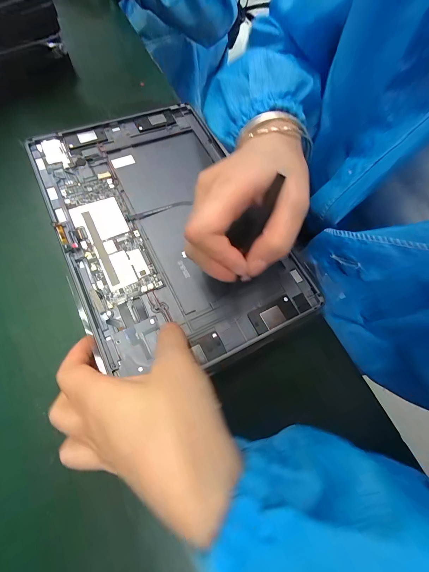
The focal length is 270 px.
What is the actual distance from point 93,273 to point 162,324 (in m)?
0.067

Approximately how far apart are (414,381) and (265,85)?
1.002 ft

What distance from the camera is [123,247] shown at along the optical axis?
0.712 feet

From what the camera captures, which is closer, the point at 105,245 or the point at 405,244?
the point at 405,244

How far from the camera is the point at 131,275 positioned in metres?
0.207

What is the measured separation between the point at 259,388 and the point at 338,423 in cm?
6.4

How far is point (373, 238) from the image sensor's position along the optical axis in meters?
0.194

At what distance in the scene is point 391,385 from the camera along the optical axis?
29.9cm

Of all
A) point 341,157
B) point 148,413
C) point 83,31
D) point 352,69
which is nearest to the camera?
point 148,413

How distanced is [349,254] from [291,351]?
0.319 ft

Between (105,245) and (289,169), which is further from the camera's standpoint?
(105,245)

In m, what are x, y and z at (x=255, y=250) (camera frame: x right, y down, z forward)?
(0.026, -0.022, 0.169)

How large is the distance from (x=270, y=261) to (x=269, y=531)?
5.06 inches

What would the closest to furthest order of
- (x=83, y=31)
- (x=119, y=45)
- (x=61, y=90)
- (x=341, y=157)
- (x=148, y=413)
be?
1. (x=148, y=413)
2. (x=341, y=157)
3. (x=61, y=90)
4. (x=83, y=31)
5. (x=119, y=45)

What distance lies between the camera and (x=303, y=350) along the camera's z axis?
242mm

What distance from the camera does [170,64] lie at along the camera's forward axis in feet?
1.949

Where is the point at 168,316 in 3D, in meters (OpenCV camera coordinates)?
(-0.034, 0.023, 0.199)

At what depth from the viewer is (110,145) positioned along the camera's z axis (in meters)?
0.260

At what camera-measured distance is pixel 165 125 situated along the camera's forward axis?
10.92 inches

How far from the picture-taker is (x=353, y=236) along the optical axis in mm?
206

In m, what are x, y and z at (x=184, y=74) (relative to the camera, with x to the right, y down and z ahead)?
(-0.069, -0.485, 0.618)

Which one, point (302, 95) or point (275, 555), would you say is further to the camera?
point (302, 95)

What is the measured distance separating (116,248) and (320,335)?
0.193 metres
